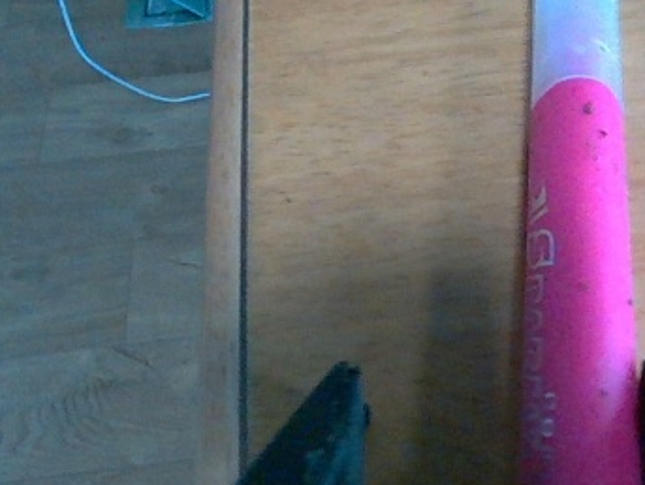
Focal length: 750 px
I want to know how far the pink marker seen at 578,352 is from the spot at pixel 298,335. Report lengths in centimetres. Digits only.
4.4
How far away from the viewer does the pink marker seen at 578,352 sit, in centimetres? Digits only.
9.5
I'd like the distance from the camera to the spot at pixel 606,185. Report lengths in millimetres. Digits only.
110
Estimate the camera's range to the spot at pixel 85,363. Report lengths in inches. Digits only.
27.9
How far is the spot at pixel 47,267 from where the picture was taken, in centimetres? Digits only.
76.6
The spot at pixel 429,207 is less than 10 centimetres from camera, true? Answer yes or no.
No
